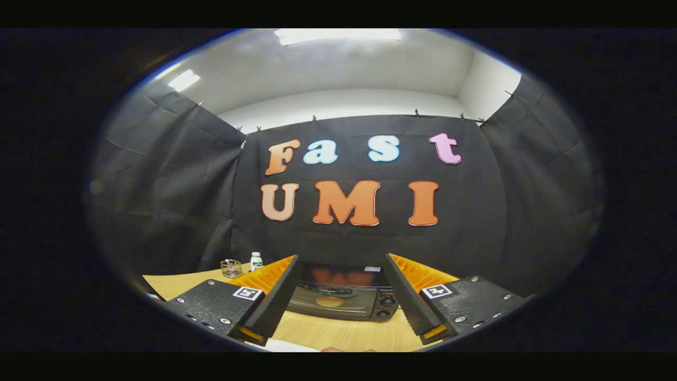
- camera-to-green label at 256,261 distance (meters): 0.50
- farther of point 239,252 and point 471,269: point 239,252
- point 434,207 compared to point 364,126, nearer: point 434,207
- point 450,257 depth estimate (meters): 0.64
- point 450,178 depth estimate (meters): 0.75
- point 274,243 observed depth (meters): 0.86
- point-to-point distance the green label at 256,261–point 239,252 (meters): 0.56
